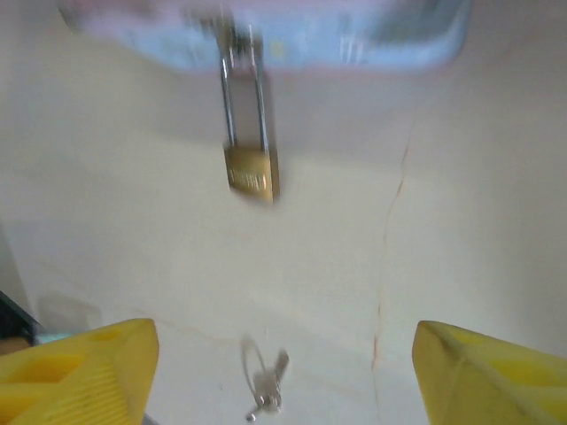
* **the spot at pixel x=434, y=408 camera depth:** 0.083 metres.
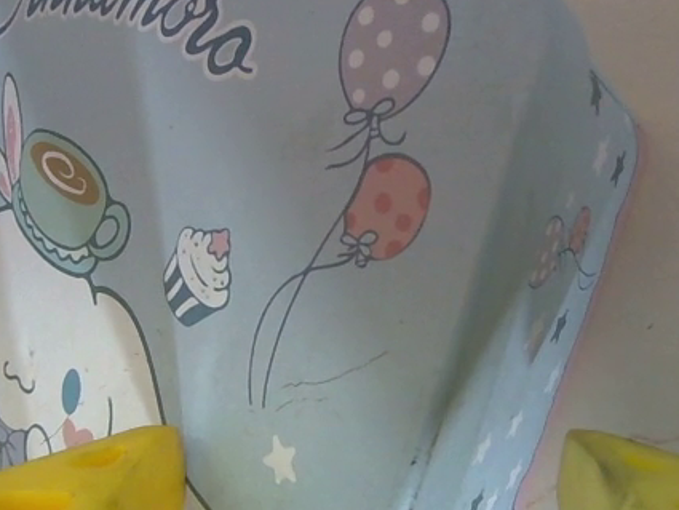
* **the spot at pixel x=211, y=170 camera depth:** 0.092 metres.
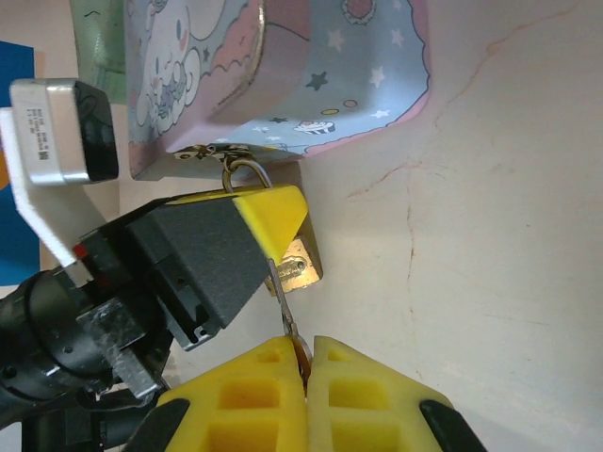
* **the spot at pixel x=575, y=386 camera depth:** 0.102 metres.
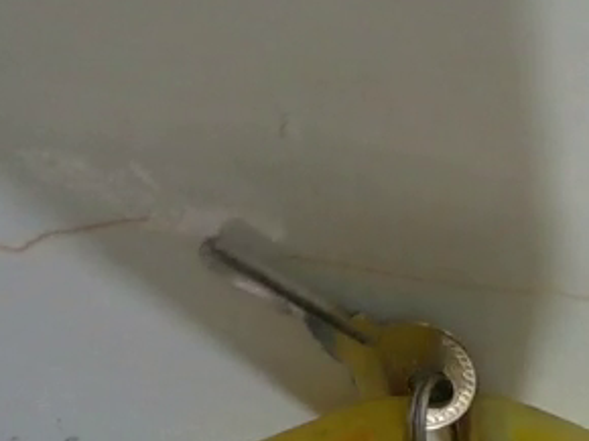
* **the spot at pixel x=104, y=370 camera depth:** 0.103 metres.
